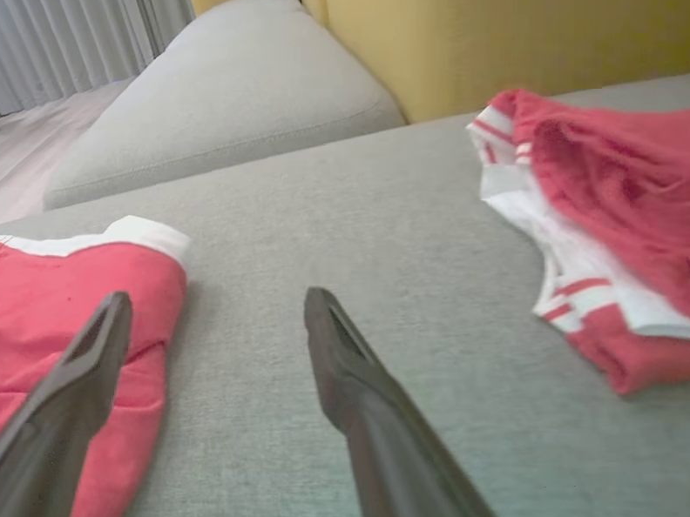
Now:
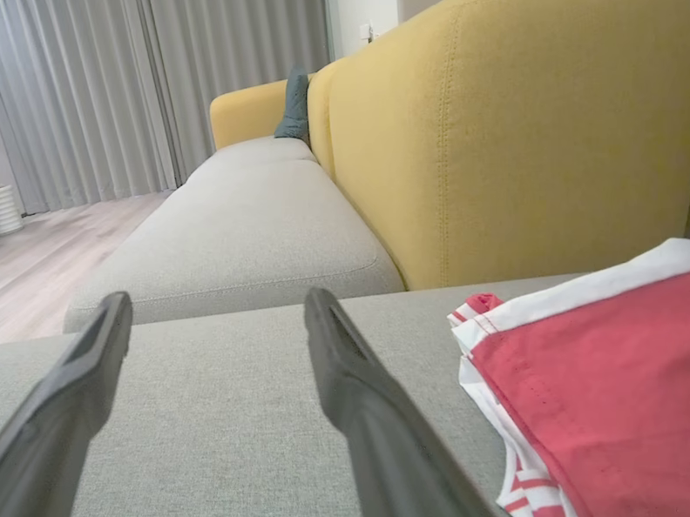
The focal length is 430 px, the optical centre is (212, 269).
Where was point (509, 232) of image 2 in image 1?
[533, 47]
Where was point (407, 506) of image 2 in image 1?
on the gripper
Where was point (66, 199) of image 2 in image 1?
[40, 94]
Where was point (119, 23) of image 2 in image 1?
out of view
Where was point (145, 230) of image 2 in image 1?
[120, 103]
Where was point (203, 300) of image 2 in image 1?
[187, 166]
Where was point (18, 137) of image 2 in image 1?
out of view
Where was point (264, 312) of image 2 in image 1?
[252, 162]
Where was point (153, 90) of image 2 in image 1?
out of view
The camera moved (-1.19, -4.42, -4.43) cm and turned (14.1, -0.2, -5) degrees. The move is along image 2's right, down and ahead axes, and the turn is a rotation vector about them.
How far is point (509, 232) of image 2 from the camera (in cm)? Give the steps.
Match in image 1: (533, 47)
Lens distortion: too large to triangulate
Depth ≈ 51.4 cm
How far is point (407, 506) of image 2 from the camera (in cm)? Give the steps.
Match in image 1: it moves with the camera, so can't triangulate
Depth ≈ 6.1 cm
